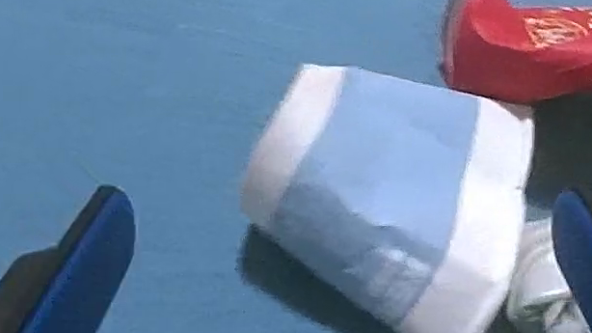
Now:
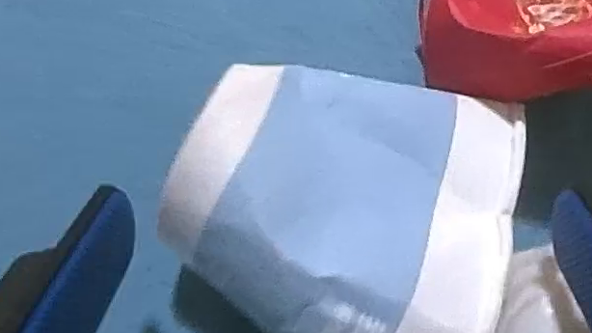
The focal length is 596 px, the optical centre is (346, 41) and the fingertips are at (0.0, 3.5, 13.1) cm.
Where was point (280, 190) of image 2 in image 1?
[346, 160]
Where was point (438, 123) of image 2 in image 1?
[464, 117]
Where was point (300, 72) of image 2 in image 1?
[356, 72]
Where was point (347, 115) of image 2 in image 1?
[395, 106]
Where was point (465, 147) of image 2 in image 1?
[485, 137]
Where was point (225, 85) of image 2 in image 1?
[302, 77]
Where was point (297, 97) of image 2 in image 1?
[356, 91]
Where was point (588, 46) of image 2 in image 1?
[584, 58]
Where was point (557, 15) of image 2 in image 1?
[559, 37]
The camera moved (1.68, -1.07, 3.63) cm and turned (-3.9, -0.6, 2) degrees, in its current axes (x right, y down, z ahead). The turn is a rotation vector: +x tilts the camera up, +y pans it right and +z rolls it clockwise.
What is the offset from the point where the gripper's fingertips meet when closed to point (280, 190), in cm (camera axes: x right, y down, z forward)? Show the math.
Match in image 1: (346, 160)
Lens distortion: small
Corrected for the turn = (346, 160) rotated by (3.9, 0.6, -2) degrees = (356, 118)
Disparity in x = 356 - 280 = 76 px
Pixels from centre = 356 - 346 = 10 px
Depth = (focal length * move right - pixels from centre * move ahead) / disparity = (596 * 1.68 - 10 * 3.63) / 76 = (1001.28 - 36.3) / 76 = 964.98 / 76 = 12.7 cm
Right of the camera ~ -1.5 cm
Down from the camera ~ 3.3 cm
From the fingertips = (right, down, depth) - fingertips = (-1.5, 3.3, 12.7) - (0.0, 3.5, 13.1) = (-1.5, -0.2, -0.4) cm
Between the fingers? yes
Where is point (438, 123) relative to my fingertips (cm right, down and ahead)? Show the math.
Match in image 1: (464, 117)
Lens distortion: small
Corrected for the turn = (464, 117) rotated by (3.9, 0.6, -2) degrees = (472, 72)
Disparity in y = 72 - 123 = -51 px
Pixels from centre = 72 - 41 = 31 px
Depth = (focal length * move down - pixels from centre * move ahead) / disparity = (596 * (-1.07) - 31 * 3.63) / (-51) = (-637.72 - 112.53) / (-51) = -750.25 / (-51) = 14.7 cm
Right of the camera = (x - centre x) * depth / focal length = (438 - 346) * 14.7 / 596 = 2.3 cm
Down from the camera = (y - centre y) * depth / focal length = (123 - 41) * 14.7 / 596 = 2.0 cm
From the fingertips = (right, down, depth) - fingertips = (2.3, 2.0, 14.7) - (0.0, 3.5, 13.1) = (2.3, -1.5, 1.6) cm
Between the fingers? no
